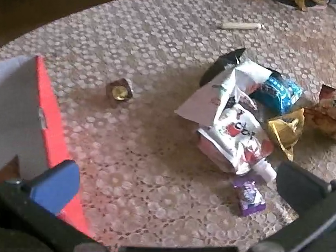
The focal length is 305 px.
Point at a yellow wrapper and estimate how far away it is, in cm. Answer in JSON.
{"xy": [286, 130], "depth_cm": 35.2}
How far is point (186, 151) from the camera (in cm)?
37.2
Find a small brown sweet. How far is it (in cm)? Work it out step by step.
Position in the image: (120, 92)
Opposite edges: (107, 95), (131, 87)
Span in the image = √((131 − 107)² + (95 − 87)²) = 25 px
Physical span ≈ 3.5 cm
Distance from the camera = focal length × physical span ÷ span in the image = 305 × 3.5 ÷ 25 = 42.7 cm
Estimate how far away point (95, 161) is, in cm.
35.6
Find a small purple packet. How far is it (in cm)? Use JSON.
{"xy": [249, 195], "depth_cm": 31.6}
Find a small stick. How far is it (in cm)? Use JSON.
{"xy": [241, 26], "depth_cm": 57.5}
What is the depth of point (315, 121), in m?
0.366
